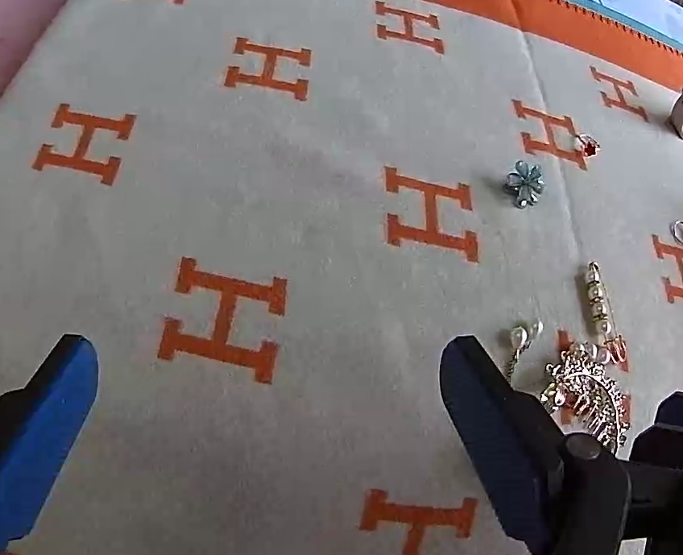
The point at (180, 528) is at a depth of six inches.
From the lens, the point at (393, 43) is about eleven inches away.
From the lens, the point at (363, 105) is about ten inches away.
